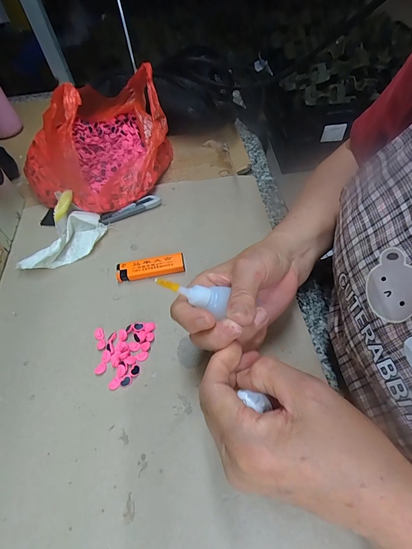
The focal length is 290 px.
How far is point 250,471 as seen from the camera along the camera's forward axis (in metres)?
0.146

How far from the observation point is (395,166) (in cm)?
21.2

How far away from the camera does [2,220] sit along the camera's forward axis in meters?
0.397

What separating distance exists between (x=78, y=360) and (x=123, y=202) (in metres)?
0.211

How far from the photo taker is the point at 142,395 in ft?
0.913

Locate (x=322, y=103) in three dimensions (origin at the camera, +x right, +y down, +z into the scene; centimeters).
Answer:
(53.9, -79.0, 135.1)

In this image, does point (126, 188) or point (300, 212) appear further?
point (126, 188)

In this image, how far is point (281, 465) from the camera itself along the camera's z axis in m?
0.144

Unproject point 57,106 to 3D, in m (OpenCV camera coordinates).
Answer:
(-0.186, -0.210, 0.367)

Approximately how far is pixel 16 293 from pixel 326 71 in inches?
62.02

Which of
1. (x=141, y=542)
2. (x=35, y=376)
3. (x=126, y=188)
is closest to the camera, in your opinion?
(x=141, y=542)

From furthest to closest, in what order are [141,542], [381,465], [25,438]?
[25,438] → [141,542] → [381,465]

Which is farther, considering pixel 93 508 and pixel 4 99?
pixel 4 99

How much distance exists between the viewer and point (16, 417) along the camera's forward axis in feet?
0.917

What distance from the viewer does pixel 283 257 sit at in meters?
0.261

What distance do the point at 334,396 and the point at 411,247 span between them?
110mm

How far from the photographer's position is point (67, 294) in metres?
0.352

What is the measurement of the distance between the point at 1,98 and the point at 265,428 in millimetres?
706

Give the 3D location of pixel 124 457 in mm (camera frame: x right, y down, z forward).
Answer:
(-70, 156, 250)

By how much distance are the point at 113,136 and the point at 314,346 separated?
1.394 ft

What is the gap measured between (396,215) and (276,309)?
4.59 inches

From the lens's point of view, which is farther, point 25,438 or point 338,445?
point 25,438

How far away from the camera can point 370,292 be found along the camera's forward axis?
21.0 centimetres
